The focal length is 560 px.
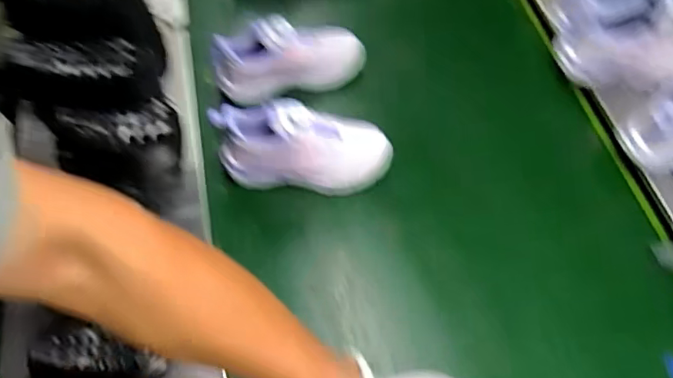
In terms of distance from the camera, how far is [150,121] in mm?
634

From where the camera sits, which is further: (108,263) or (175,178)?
(175,178)

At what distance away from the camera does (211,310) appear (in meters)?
0.343

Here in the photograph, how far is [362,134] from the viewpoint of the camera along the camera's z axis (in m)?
0.736

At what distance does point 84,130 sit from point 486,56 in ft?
2.140

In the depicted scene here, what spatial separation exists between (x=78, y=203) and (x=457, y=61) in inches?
30.16

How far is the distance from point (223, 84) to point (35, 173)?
0.529m

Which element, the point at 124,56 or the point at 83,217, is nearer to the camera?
the point at 83,217

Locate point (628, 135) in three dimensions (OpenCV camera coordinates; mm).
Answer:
(383, -71, 758)

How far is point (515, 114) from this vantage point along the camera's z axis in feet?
2.993

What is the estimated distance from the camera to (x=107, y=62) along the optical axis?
0.625 metres

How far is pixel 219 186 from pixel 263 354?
44.6 centimetres

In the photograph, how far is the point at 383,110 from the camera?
3.206 ft

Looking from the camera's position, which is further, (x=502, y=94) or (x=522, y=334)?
(x=502, y=94)

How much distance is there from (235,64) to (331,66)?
143 millimetres

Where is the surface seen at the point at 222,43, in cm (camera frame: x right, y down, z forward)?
(-15.8, -20.1, 75.9)

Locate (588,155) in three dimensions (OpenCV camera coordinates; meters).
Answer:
(0.366, -0.049, 0.836)

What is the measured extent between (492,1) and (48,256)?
2.767 feet

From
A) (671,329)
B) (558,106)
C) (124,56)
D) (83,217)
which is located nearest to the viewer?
(83,217)

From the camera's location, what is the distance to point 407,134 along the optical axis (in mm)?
965

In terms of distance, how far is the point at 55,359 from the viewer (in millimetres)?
508

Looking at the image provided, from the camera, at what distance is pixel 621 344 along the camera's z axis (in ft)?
2.455

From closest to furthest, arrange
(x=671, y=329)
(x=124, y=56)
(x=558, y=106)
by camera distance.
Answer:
(x=124, y=56)
(x=671, y=329)
(x=558, y=106)
